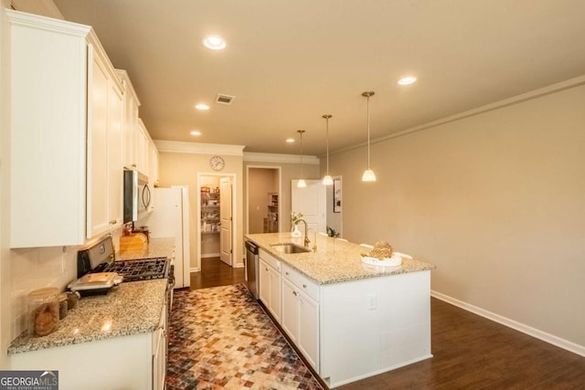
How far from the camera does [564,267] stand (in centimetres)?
266

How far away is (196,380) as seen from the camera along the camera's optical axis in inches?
86.2

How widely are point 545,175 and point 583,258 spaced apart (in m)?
0.84

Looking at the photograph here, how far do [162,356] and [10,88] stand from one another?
5.64 ft

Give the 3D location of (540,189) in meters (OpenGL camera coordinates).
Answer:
(2.60, 0.06, -2.83)

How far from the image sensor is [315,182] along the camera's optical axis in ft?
22.5

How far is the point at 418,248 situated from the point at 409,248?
6.4 inches

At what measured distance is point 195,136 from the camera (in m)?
4.84

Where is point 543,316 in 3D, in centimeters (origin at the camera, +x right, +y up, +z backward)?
(259, -126, -280)

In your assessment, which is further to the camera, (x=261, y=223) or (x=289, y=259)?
(x=261, y=223)

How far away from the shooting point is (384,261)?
2430 mm

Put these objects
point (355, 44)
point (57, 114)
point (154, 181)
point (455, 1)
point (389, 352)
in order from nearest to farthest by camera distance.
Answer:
point (57, 114) < point (455, 1) < point (355, 44) < point (389, 352) < point (154, 181)

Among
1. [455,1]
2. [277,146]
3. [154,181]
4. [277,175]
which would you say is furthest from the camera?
[277,175]

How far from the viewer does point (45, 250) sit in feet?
4.91

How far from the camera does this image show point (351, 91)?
111 inches

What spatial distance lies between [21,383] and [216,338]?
6.02 feet

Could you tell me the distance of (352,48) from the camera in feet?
6.58

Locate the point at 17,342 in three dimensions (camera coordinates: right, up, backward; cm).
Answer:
(-122, -66, -121)

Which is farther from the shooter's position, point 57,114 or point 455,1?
point 455,1

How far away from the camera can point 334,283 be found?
2.11 metres

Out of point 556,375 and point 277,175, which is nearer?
point 556,375

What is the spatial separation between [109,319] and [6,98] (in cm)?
113

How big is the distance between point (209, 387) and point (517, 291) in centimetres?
330
